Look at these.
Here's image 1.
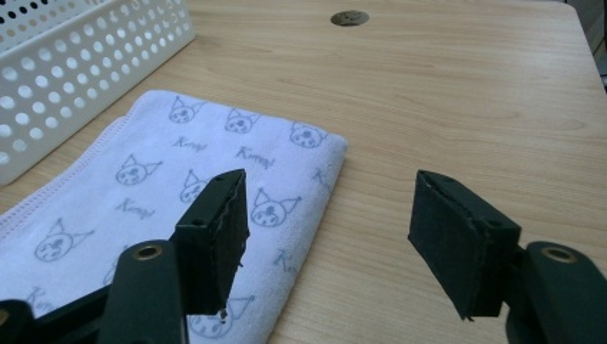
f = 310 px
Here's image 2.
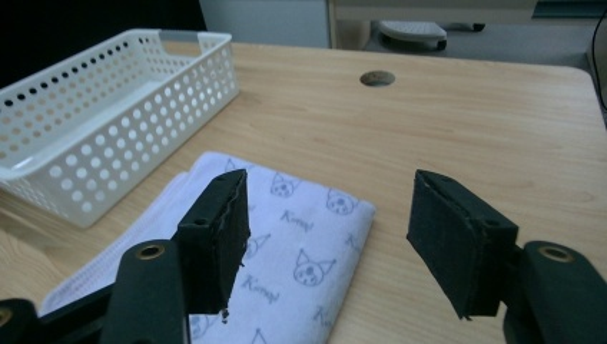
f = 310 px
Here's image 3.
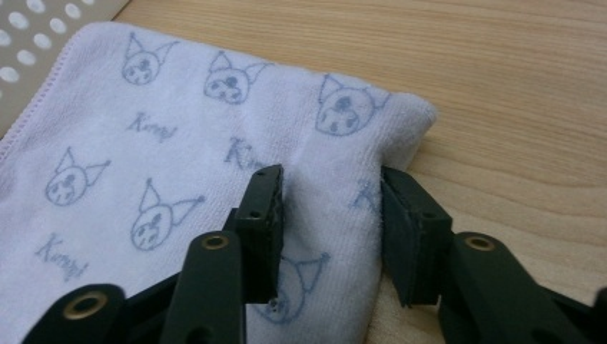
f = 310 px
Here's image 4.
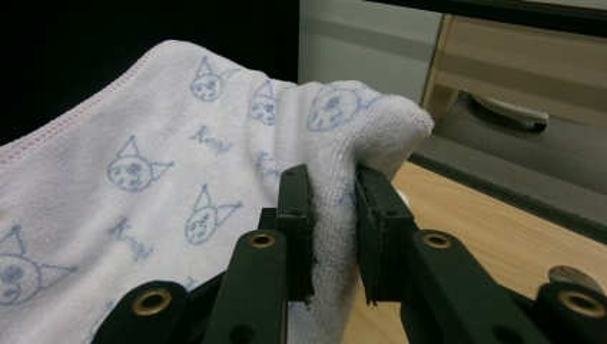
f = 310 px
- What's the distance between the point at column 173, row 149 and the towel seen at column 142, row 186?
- 2.2 cm.
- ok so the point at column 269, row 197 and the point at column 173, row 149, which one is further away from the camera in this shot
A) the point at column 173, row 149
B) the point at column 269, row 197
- A
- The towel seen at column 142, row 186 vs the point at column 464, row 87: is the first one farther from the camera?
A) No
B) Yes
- A
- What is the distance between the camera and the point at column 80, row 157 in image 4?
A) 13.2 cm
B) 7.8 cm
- A
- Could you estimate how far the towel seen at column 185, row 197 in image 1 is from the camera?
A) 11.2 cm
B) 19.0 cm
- B
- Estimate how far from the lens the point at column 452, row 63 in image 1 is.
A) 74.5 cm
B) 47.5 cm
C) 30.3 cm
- C
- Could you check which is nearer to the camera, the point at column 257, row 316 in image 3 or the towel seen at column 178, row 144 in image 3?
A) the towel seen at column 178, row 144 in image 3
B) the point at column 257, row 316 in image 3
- B
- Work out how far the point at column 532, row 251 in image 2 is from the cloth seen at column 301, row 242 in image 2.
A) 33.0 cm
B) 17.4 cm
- B
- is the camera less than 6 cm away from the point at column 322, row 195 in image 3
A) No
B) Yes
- A
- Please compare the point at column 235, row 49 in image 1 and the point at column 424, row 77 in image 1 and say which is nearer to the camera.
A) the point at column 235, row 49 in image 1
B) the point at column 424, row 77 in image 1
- B
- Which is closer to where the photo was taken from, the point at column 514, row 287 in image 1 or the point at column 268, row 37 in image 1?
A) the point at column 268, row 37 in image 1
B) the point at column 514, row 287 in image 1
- B
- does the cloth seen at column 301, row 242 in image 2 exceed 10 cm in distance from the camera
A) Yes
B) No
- A
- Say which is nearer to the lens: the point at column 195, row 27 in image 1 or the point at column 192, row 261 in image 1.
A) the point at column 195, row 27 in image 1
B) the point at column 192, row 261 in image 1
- B
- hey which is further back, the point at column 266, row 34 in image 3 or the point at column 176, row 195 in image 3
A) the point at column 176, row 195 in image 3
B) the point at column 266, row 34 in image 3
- B
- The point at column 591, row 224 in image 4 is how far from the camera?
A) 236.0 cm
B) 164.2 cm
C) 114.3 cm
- C
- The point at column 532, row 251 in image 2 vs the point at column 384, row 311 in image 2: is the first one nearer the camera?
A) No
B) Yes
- B
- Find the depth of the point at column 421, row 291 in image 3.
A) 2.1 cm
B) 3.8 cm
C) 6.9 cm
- C
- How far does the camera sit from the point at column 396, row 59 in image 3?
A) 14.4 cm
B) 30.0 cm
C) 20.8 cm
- A
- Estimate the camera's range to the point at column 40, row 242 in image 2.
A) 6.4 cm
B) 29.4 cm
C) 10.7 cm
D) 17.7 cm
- B
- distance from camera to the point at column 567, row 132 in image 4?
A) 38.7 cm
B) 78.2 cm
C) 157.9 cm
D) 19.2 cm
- C
